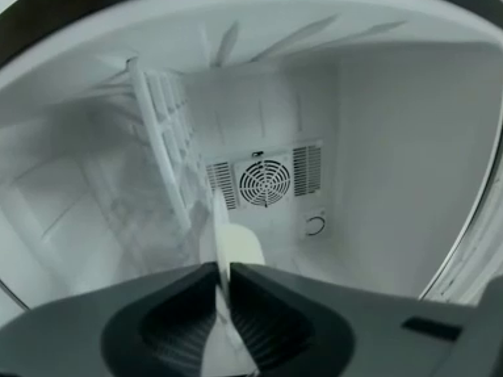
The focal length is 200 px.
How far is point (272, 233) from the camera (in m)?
0.355
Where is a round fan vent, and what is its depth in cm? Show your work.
Position in the image: (265, 181)
Opposite edges: (248, 200), (283, 165)
Size in the image = sqrt((283 - 248)^2 + (200 - 165)^2) = 49 px
Physical size ≈ 7.8 cm
Depth = focal length * physical size / size in the image = 200 * 7.8 / 49 = 31.8 cm
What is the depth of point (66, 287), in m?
0.161
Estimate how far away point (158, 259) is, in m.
0.362
